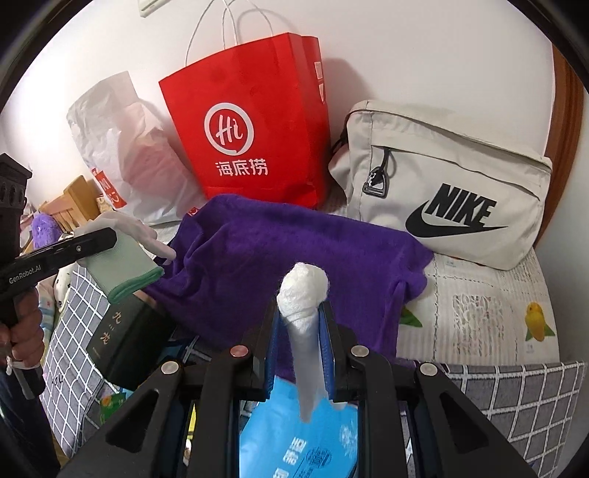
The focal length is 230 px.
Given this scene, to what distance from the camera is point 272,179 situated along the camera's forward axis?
324 millimetres

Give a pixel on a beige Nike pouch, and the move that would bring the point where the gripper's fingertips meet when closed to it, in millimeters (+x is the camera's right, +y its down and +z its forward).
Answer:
(441, 191), offset (166, -105, 92)

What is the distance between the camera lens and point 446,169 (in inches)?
8.36

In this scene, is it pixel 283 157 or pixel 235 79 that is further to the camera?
pixel 283 157

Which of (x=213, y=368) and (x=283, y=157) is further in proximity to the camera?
(x=283, y=157)

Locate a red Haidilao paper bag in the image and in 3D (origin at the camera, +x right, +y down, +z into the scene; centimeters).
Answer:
(257, 125), at (-5.4, -16.4, 26.3)

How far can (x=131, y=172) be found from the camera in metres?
0.298

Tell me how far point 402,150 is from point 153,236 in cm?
29.4

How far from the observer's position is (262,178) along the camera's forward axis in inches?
12.85

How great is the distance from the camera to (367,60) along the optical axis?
0.836 ft

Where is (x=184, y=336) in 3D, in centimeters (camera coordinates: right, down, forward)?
(-14.2, 10.7, 24.1)

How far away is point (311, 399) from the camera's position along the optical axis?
104 millimetres

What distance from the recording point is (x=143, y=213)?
365 millimetres

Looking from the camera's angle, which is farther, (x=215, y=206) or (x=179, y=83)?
(x=215, y=206)

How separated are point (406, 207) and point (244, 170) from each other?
0.239 metres

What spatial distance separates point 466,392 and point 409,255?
170mm

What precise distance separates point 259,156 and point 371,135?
0.157 meters

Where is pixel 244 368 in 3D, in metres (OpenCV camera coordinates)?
(-0.020, 0.044, 0.074)

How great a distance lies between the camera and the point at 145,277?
0.162 metres

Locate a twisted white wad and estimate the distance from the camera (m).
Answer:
(303, 290), 0.109 m
